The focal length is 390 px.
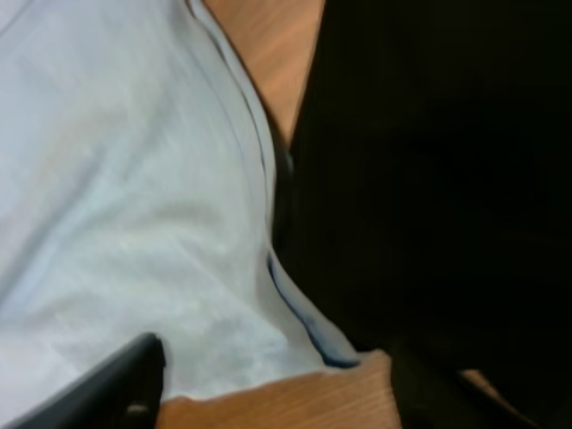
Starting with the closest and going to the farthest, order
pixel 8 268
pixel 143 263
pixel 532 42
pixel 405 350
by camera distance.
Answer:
pixel 405 350
pixel 532 42
pixel 143 263
pixel 8 268

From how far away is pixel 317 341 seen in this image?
170 millimetres

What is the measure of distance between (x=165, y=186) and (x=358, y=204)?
86 millimetres

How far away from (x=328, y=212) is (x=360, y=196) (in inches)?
0.55

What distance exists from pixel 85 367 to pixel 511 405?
216mm

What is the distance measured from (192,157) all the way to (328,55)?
6.9 cm

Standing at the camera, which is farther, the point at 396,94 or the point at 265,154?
the point at 265,154

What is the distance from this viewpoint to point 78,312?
0.685 feet

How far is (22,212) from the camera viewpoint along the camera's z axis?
20.0 cm

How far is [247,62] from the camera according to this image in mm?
147

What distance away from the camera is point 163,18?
5.94 inches

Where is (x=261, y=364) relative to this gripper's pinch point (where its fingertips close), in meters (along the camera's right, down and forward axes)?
(-0.009, 0.037, 0.089)

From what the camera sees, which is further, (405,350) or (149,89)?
(149,89)

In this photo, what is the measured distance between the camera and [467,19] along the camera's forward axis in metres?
0.12

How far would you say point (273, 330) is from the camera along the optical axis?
177 millimetres

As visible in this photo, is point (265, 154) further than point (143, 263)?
No

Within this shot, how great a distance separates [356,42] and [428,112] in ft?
0.11

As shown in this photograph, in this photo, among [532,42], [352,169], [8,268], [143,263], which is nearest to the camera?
[532,42]

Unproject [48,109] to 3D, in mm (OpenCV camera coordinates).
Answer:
(-112, -50, 177)

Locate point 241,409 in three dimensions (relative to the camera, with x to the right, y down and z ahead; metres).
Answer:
(-0.023, 0.099, 0.196)

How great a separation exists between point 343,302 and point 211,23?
4.77 inches

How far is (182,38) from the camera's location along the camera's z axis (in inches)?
5.94

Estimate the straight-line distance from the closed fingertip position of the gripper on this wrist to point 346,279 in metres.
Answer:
0.07

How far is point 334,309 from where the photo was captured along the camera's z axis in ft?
0.53

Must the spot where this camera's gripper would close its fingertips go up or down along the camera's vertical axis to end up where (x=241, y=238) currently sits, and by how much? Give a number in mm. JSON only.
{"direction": "up", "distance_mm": 24}

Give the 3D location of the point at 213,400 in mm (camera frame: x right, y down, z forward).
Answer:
(-37, 97, 200)

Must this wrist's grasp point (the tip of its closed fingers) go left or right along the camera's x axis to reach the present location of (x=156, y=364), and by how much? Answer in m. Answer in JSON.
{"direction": "left", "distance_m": 0.028}
